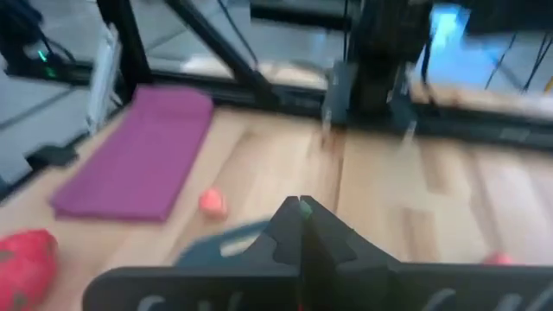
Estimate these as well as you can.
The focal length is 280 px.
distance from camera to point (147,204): 11.1 inches.
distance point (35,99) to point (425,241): 24.1 inches.
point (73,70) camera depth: 20.8 inches.
